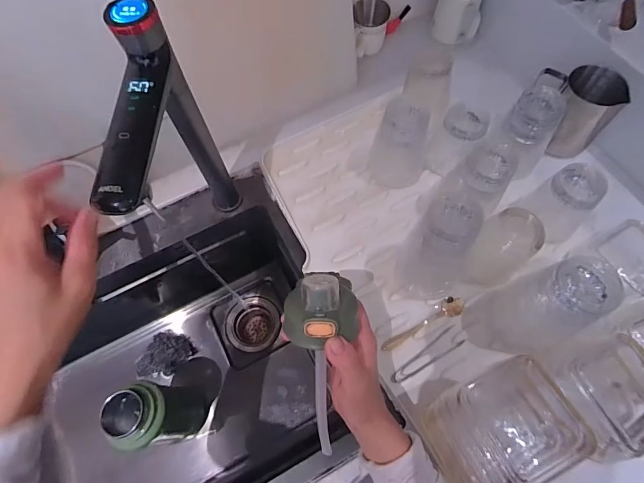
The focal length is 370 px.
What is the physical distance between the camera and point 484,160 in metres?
0.475

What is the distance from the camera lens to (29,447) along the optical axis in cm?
24.5

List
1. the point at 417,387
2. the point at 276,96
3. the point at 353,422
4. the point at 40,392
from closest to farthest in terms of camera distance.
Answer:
the point at 40,392, the point at 353,422, the point at 417,387, the point at 276,96

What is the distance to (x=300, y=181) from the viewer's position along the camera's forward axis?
0.596m

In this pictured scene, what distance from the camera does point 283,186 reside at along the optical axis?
0.591 metres

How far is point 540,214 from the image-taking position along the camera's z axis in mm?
535

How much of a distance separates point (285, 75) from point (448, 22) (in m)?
0.335

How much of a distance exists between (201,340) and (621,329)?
66.4cm

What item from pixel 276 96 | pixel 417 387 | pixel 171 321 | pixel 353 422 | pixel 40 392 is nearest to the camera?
pixel 40 392

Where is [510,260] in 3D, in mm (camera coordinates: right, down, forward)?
(243, 24, 479)

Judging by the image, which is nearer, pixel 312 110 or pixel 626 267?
pixel 626 267

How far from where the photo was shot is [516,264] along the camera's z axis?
1.549ft

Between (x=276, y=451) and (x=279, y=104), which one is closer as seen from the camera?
(x=279, y=104)

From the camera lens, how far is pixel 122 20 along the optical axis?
1.036ft

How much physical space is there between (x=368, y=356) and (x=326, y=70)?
477 mm

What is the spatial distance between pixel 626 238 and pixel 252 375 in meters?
0.738

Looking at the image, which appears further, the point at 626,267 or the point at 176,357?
the point at 176,357

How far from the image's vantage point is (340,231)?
1.830ft

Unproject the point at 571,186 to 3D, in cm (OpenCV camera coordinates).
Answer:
(32.2, -7.1, 47.9)

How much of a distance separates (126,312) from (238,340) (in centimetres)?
25.7

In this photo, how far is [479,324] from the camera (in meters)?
0.509

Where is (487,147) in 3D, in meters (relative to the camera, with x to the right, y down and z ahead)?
(0.213, -0.122, 0.477)

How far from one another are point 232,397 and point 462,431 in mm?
584
